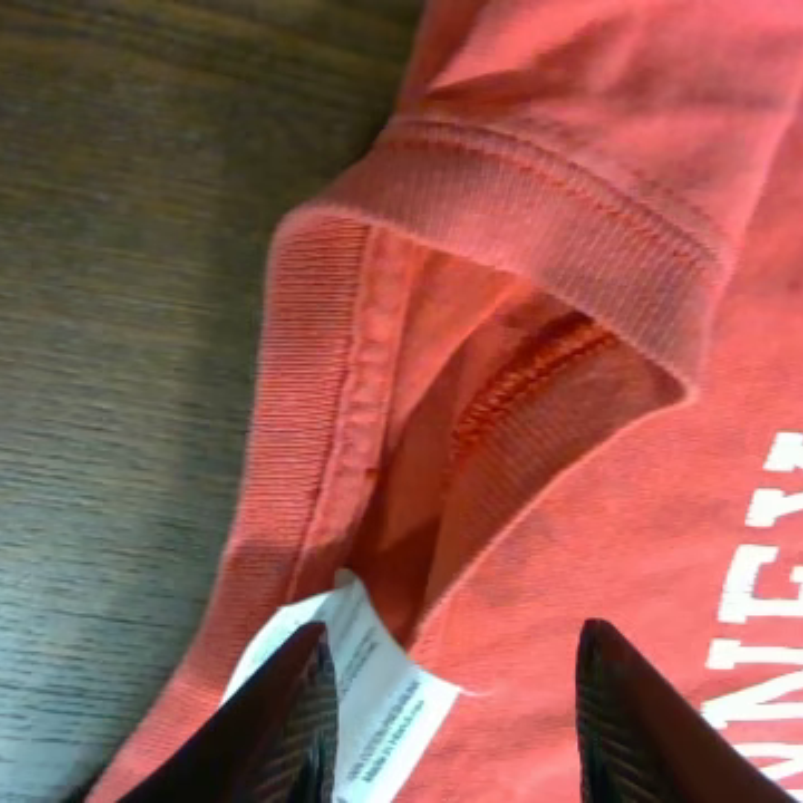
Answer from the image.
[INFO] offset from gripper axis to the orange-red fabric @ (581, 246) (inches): right: 0.7 / up: 1.8
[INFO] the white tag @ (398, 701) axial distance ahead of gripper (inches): 1.0
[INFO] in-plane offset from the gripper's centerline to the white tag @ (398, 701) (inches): left: 0.4 / down: 1.5
